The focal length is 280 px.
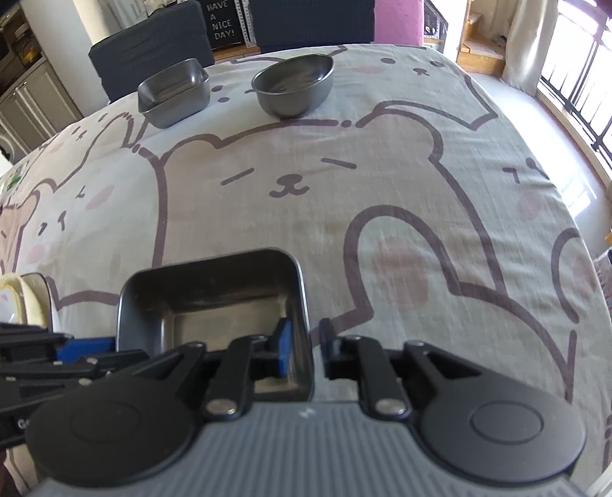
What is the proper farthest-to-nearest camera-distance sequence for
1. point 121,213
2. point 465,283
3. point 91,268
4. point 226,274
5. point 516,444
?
point 121,213, point 91,268, point 465,283, point 226,274, point 516,444

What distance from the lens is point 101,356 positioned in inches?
4.99

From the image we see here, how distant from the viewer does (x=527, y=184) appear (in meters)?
0.238

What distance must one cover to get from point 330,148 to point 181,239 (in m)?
0.173

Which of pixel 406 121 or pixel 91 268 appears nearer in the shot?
pixel 91 268

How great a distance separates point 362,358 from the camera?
0.262ft

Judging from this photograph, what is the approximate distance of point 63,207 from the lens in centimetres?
29.8

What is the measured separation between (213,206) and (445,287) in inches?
8.60

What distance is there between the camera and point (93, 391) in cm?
5.1

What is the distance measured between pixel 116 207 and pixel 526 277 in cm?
43.3

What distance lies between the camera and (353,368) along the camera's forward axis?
0.290 ft

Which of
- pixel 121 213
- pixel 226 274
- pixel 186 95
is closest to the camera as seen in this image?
pixel 226 274

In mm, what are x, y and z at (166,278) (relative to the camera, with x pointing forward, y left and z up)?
(189, 101, -14)

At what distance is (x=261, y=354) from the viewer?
0.293 ft

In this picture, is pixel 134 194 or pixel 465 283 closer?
pixel 465 283

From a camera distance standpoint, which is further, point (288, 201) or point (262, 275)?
point (288, 201)

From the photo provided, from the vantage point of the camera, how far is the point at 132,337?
0.577ft

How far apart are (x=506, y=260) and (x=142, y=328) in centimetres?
30.8

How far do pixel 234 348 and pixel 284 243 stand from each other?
15.5 centimetres

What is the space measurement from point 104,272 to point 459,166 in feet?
1.268

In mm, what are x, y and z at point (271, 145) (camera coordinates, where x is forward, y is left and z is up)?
(290, 38, 123)

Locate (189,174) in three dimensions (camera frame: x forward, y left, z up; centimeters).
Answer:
(28.4, 12.7, 9.3)

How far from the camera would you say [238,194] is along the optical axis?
10.37 inches
